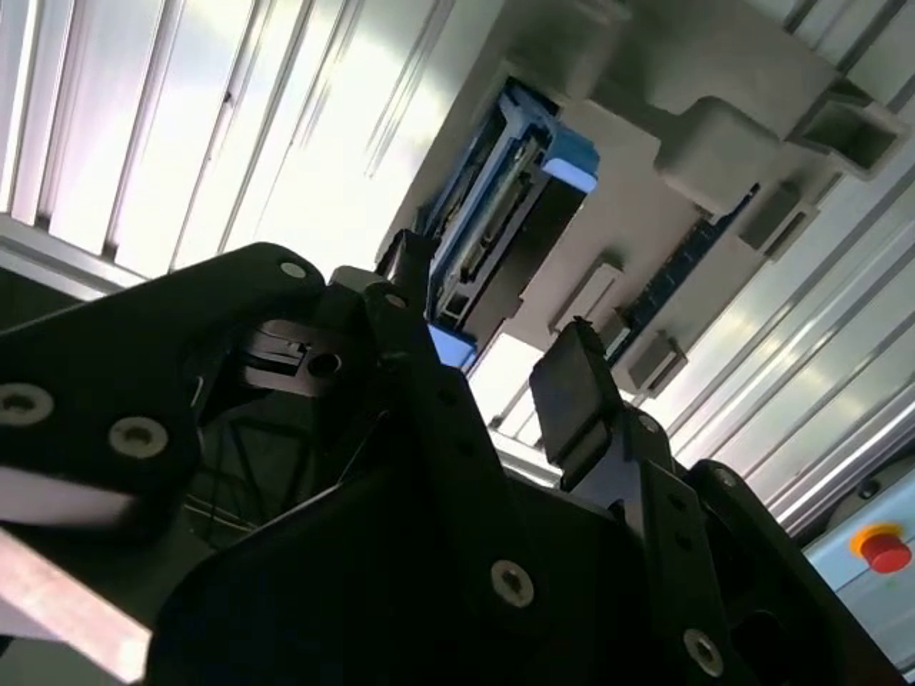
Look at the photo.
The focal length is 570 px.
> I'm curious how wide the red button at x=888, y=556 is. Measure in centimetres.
Roughly 2.8 centimetres.
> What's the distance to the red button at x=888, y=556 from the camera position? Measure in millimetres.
Roughly 405 millimetres.
